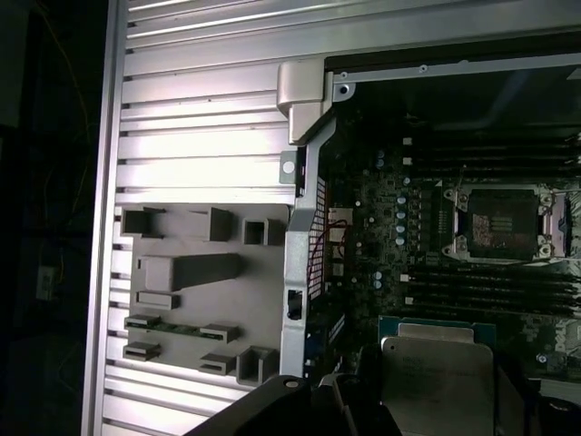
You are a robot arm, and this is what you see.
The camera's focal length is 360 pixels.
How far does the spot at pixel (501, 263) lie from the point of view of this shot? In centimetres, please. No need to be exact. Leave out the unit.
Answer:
30
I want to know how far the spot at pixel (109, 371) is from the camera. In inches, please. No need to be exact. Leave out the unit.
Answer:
18
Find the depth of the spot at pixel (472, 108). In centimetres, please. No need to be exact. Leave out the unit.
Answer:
27
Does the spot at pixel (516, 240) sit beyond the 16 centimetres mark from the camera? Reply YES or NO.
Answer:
YES
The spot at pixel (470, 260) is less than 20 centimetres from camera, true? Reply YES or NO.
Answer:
NO
